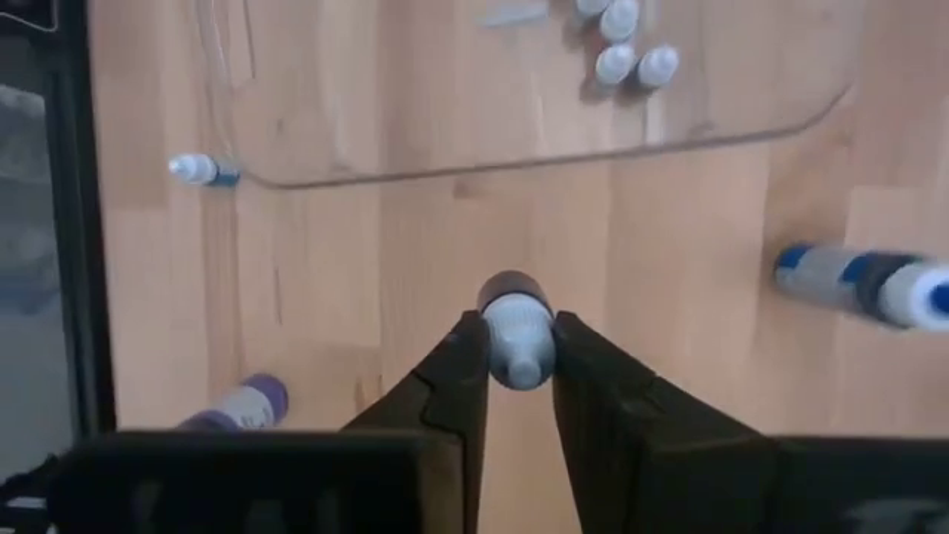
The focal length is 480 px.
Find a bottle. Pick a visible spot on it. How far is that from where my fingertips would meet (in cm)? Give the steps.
Where the fingertips would meet: at (520, 349), depth ≈ 10.9 cm
Bottle: at (887, 287), depth ≈ 20.5 cm
Ahead = object depth - fingertip depth = 20.5 - 10.9 = 9.6 cm
Right of the fingertips ≈ 16.7 cm
Down from the fingertips ≈ -1.0 cm
Distance = √(ahead² + right² + down²) = √(9.6² + 16.7² + (-1.0)²) = 19.3 cm
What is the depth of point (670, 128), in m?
0.277
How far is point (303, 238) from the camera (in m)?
0.297
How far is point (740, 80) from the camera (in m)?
0.273
